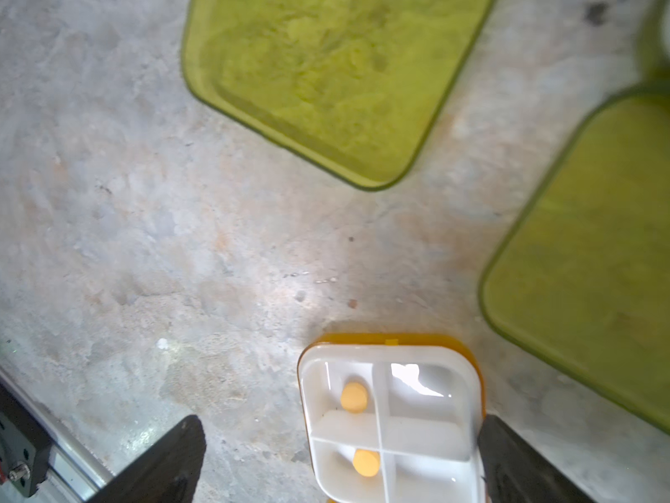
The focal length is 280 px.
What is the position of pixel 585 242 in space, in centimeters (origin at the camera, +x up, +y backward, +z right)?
(0.2, -8.8, 7.8)

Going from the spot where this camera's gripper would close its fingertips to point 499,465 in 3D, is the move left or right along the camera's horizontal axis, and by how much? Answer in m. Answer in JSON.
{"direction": "right", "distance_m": 0.048}

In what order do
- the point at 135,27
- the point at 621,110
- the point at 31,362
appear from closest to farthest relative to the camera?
the point at 621,110 → the point at 135,27 → the point at 31,362

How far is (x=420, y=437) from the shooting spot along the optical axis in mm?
105

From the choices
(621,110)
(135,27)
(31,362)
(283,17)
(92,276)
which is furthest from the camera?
(31,362)

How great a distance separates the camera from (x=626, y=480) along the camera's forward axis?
9.3 centimetres

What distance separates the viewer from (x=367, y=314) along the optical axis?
11.7cm

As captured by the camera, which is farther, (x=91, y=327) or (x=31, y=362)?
(x=31, y=362)

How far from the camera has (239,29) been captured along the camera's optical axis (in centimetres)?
11.8

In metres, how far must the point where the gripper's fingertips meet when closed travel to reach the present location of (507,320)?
0.069

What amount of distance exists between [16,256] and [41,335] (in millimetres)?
55

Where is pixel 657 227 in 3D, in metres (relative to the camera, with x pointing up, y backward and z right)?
(0.006, -0.081, 0.093)

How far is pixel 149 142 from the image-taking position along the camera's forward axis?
143 mm

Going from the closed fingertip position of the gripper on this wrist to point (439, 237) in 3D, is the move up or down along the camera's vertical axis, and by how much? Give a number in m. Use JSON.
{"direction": "up", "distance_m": 0.060}

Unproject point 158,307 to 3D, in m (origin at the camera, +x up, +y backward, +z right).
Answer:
(-0.030, -0.158, -0.099)

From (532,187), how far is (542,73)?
0.031 metres

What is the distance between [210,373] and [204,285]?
47 mm

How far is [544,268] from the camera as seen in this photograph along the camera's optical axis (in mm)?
93

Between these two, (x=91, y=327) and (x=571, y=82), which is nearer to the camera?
(x=571, y=82)

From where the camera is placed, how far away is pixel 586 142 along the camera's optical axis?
0.084m

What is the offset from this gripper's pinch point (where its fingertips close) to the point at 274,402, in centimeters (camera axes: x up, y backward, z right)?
(-1.6, -4.8, -3.2)

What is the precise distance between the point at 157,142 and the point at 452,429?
0.177 metres

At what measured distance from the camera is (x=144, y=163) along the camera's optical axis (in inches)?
5.76

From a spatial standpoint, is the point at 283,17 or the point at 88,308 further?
the point at 88,308

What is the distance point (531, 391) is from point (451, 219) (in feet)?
0.212

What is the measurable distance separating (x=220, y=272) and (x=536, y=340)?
0.444 feet

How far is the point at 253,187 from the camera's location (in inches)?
4.98
